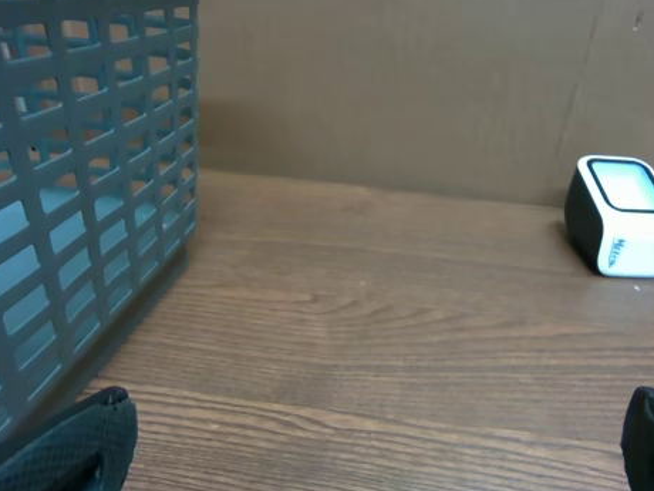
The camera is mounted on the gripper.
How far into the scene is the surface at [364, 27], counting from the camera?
53.8 centimeters

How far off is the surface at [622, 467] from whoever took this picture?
8.2 centimeters

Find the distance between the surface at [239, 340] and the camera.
35.6 centimeters

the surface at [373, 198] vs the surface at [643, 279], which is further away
the surface at [373, 198]

